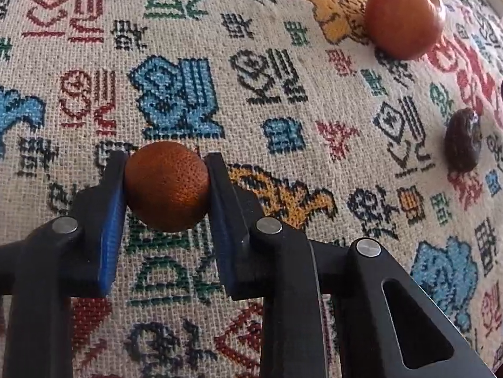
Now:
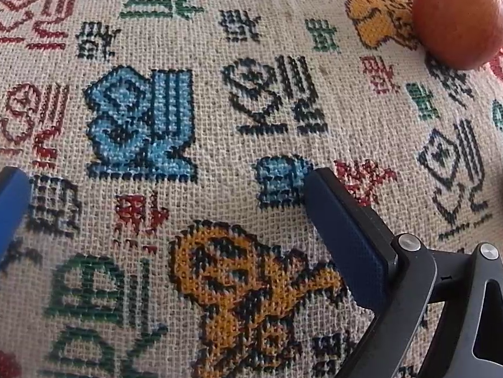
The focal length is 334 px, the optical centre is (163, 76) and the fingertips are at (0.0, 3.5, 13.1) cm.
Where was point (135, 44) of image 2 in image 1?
[162, 39]
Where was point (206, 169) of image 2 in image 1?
[229, 128]
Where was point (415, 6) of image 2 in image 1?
[367, 12]
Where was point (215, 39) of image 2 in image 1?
[221, 35]
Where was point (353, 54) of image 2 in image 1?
[320, 48]
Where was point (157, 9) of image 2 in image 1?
[172, 11]
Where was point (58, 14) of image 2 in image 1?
[90, 13]
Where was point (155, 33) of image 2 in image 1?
[175, 31]
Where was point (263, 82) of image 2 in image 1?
[259, 67]
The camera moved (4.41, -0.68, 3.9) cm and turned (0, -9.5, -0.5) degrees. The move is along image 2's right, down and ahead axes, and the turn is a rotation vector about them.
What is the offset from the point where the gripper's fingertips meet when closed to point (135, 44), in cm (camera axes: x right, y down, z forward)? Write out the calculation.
In image 1: (162, 39)
Lens distortion: small
Without the rotation = (162, 39) rotated by (0, 9.5, 0.5) degrees = (218, 39)
Parallax in x = 218 - 135 = 83 px
Pixels from centre = 218 - 163 = 55 px
Depth = (focal length * move right - pixels from centre * move ahead) / parallax = (334 * 4.41 - 55 * 3.9) / 83 = (1472.94 - 214.5) / 83 = 1258.44 / 83 = 15.2 cm
Right of the camera = (x - centre x) * depth / focal length = (135 - 163) * 15.2 / 334 = -1.3 cm
Down from the camera = (y - centre y) * depth / focal length = (44 - 76) * 15.2 / 334 = -1.5 cm
Offset = (right, down, depth) - fingertips = (-1.3, -1.5, 15.2) - (0.0, 3.5, 13.1) = (-1.3, -5.0, 2.1) cm
Between the fingers? no
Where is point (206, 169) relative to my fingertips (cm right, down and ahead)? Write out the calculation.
In image 1: (229, 128)
Lens distortion: small
Without the rotation = (229, 128) rotated by (0, 9.5, 0.5) degrees = (289, 131)
Parallax in x = 289 - 206 = 83 px
Pixels from centre = 289 - 163 = 126 px
Depth = (focal length * move right - pixels from centre * move ahead) / parallax = (334 * 4.41 - 126 * 3.9) / 83 = (1472.94 - 491.4) / 83 = 981.54 / 83 = 11.8 cm
Right of the camera = (x - centre x) * depth / focal length = (206 - 163) * 11.8 / 334 = 1.5 cm
Down from the camera = (y - centre y) * depth / focal length = (169 - 76) * 11.8 / 334 = 3.3 cm
Offset = (right, down, depth) - fingertips = (1.5, 3.3, 11.8) - (0.0, 3.5, 13.1) = (1.5, -0.2, -1.3) cm
Between the fingers? yes
